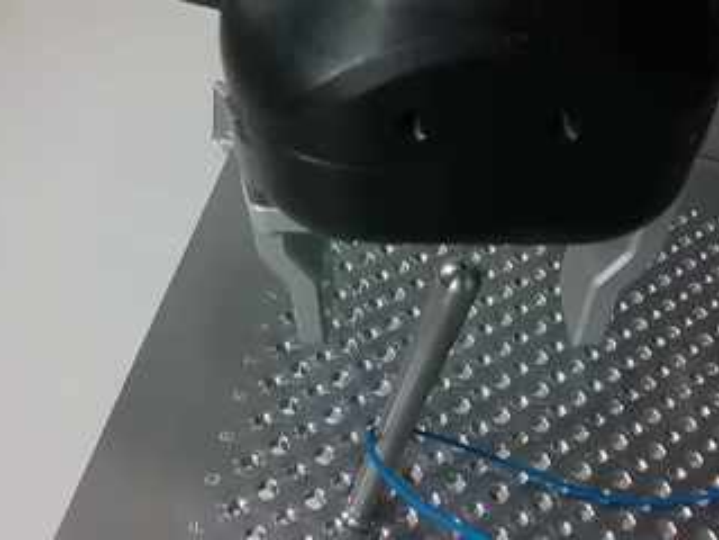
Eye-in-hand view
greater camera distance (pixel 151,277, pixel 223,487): pixel 151,277
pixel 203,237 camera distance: 36.8 cm
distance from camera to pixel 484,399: 33.2 cm
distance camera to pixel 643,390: 35.1 cm
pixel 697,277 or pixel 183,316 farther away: pixel 697,277
